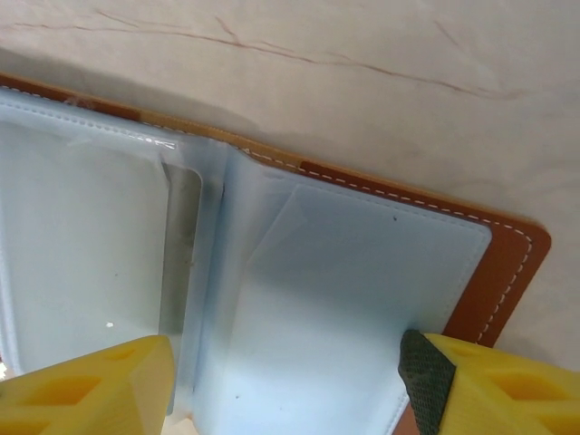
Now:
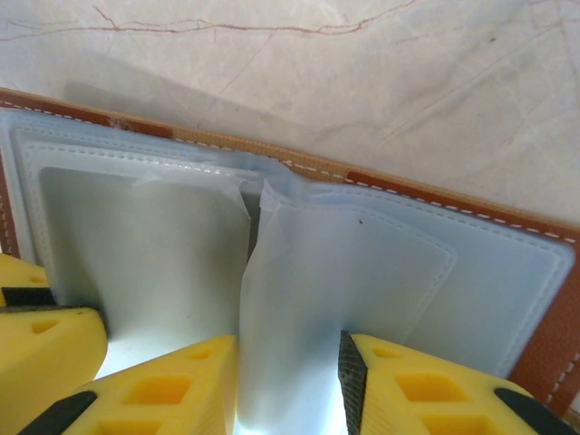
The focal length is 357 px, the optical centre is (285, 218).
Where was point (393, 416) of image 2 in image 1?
on the gripper
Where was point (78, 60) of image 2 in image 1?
[178, 67]
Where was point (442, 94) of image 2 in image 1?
[575, 168]
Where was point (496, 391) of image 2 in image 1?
on the gripper
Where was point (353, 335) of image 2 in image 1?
on the gripper
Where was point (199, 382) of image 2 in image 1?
on the gripper
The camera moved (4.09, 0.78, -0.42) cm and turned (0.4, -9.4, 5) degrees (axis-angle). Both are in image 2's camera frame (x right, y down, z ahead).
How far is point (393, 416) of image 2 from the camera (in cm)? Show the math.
Same point in image 1: it moves with the camera, so can't triangulate
Estimated depth ≈ 5.5 cm
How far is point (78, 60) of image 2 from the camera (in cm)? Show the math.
Same point in image 1: (178, 67)
Lens distortion: small
Corrected for the turn = (178, 67) rotated by (-0.4, 9.4, -5) degrees = (228, 82)
Disparity in x = 228 - 78 = 150 px
Pixels from centre = 228 - 285 = -57 px
Depth = (focal length × move right - pixels from centre × move ahead) / disparity = (357 × 4.09 - (-57) × (-0.42)) / 150 = (1460.13 - 23.94) / 150 = 1436.19 / 150 = 9.6 cm
